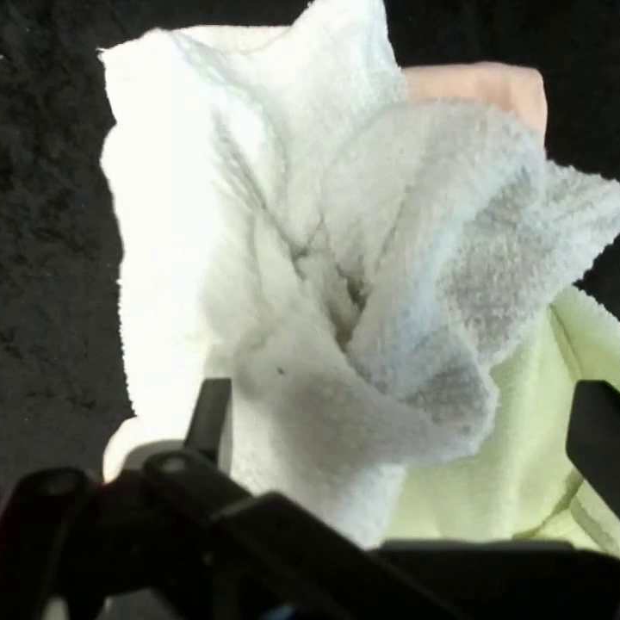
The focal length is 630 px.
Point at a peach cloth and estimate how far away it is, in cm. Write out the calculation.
Pixel: (501, 84)
Edges: (414, 67), (547, 105)
Size in pixels = √((547 − 414)² + (105 − 67)²) = 138 px
Physical size ≈ 6.2 cm
Depth = focal length × physical size ÷ size in pixels = 630 × 6.2 ÷ 138 = 28.3 cm
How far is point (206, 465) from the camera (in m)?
0.12
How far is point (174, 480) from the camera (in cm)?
11.0
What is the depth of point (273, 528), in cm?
9.0
